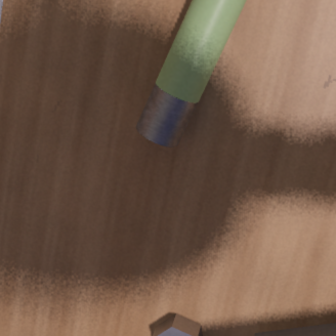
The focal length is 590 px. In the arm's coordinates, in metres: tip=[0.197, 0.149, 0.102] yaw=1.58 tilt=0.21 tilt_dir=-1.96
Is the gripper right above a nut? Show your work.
Nut: pixel (179, 330)
Spot straight below the gripper: (223, 175)
Gap right in the image ~ -0.013 m
Gap up in the image ~ -0.053 m
Image right, in the arm's axes = (cos(yaw), sin(yaw)) = (cos(1.58), sin(1.58)) = (-0.009, 1.000)
Image up, in the arm's axes = (-sin(yaw), cos(yaw)) = (-1.000, -0.009)
Move = gap right * image right + gap up * image up = -0.013 * (-0.009, 1.000) + (-0.053) * (-1.000, -0.009) = (0.053, -0.013) m
New position = tip + move = (0.197, 0.149) + (0.053, -0.013) = (0.250, 0.136) m
Distance to move = sqrt(0.053**2 + (-0.013)**2) = 0.055 m
Lined up (within 0.02 m)? 0.055 >= 0.02, so no
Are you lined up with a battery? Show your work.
Battery: pixel (191, 61)
Spot straight below the gripper: (223, 175)
Gap right in the image ~ -0.009 m
Gap up in the image ~ 0.038 m
Image right, in the arm's axes = (cos(yaw), sin(yaw)) = (cos(1.58), sin(1.58)) = (-0.009, 1.000)
Image up, in the arm's axes = (-sin(yaw), cos(yaw)) = (-1.000, -0.009)
Move = gap right * image right + gap up * image up = -0.009 * (-0.009, 1.000) + 0.038 * (-1.000, -0.009) = (-0.038, -0.009) m
New position = tip + move = (0.197, 0.149) + (-0.038, -0.009) = (0.159, 0.140) m
Distance to move = sqrt((-0.038)**2 + (-0.009)**2) = 0.039 m
Lined up (within 0.02 m)? 0.039 >= 0.02, so no
